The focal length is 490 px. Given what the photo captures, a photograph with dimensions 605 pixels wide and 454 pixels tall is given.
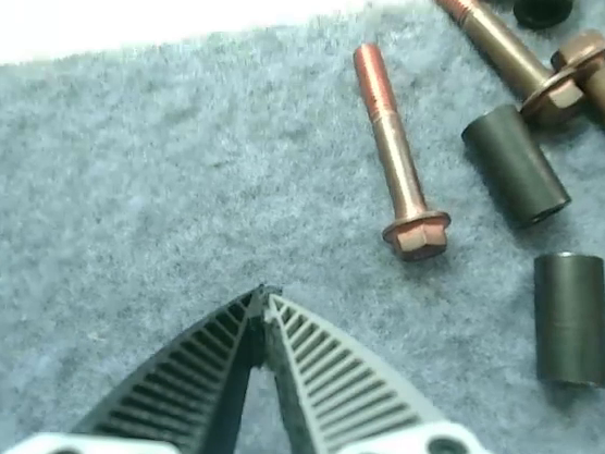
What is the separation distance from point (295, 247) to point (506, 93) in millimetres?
84

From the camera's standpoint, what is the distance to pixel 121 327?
155 millimetres

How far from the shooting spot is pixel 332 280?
150 mm

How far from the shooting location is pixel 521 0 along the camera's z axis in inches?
6.23

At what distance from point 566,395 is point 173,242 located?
0.402ft

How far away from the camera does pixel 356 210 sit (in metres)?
0.15

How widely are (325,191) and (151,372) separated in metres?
0.08

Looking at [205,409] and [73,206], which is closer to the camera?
[205,409]

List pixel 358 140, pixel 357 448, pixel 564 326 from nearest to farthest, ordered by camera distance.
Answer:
1. pixel 357 448
2. pixel 564 326
3. pixel 358 140

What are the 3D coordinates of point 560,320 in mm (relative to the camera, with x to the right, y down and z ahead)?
(67, 24, 129)

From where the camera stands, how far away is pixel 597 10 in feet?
0.53

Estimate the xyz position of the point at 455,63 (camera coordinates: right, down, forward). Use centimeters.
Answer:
(5.1, -5.4, 16.4)

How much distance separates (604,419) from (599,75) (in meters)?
0.10

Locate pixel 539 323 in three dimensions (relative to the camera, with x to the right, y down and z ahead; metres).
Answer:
(0.065, 0.027, 0.137)

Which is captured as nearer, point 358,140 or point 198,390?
point 198,390

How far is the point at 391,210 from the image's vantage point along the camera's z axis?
15.4 centimetres

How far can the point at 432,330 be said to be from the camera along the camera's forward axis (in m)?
0.14

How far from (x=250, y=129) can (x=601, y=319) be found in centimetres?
11.7

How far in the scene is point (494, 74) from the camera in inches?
6.35

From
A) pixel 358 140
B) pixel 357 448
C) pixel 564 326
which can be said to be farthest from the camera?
pixel 358 140

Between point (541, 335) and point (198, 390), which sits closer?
point (198, 390)

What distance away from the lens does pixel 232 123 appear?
0.553 ft

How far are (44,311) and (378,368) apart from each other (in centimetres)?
11.7
